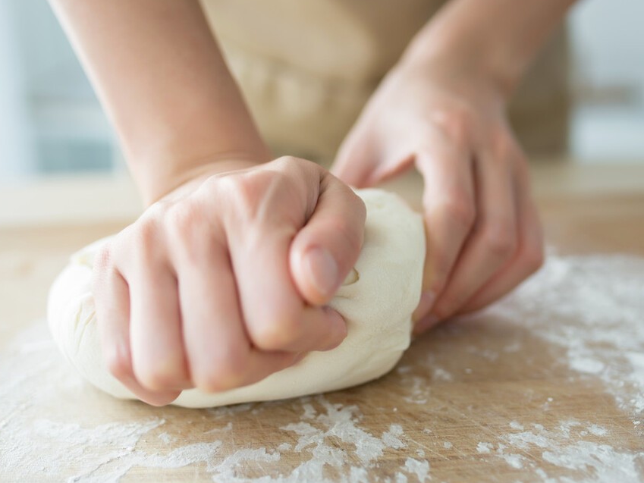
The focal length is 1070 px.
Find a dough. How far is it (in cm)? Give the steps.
Position in the image: (317, 371)
Edge pixels: (60, 349), (418, 295)
Span in the image = √((418 − 60)² + (349 − 295)²) = 362 px
Real span ≈ 19.5 cm
Distance from the camera = focal length × real span / span in the image = 1070 × 19.5 / 362 = 57.6 cm
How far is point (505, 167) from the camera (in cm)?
66.5
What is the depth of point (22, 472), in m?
0.536
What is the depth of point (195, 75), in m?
0.613
